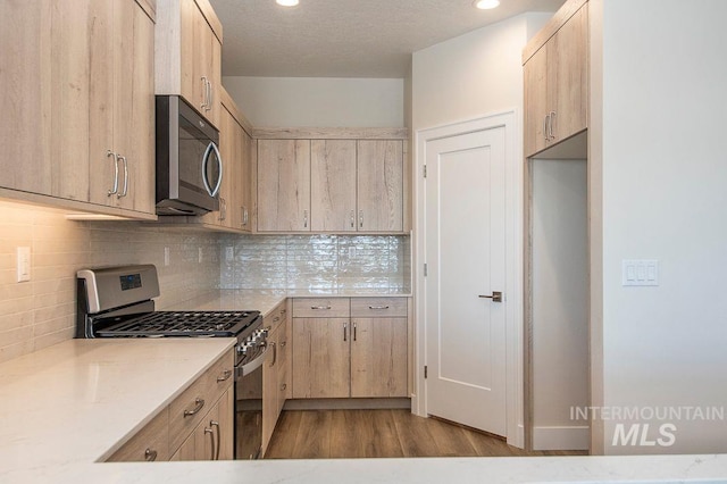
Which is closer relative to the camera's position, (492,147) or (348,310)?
(492,147)

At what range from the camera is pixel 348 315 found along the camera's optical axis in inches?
153

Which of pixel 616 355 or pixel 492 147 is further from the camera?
pixel 492 147

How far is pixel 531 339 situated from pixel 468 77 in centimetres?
180

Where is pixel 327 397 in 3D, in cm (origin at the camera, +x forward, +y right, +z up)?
(388, -28, -121)

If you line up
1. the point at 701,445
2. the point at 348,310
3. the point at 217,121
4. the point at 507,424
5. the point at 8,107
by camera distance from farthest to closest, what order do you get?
the point at 348,310 → the point at 507,424 → the point at 217,121 → the point at 701,445 → the point at 8,107

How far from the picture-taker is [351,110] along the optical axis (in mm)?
4438

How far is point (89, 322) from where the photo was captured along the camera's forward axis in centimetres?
203

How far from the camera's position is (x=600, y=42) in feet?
6.95

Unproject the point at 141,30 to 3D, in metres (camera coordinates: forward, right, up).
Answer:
(1.87, -0.84, 0.80)

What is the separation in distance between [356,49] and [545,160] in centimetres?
167

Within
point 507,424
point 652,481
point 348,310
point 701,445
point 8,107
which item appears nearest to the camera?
point 652,481

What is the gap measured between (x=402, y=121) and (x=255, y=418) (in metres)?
2.92

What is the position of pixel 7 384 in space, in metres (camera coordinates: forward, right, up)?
(1.33, -0.96, -0.38)

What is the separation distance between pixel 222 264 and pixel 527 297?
263 cm

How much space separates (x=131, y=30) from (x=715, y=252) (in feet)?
8.00

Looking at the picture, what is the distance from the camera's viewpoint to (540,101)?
2.82 metres

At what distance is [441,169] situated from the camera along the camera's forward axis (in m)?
3.61

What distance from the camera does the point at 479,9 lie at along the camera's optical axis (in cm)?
309

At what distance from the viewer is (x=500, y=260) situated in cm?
323

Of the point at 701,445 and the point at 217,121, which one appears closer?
the point at 701,445

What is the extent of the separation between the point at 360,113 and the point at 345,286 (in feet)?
5.12

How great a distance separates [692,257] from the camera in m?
2.05
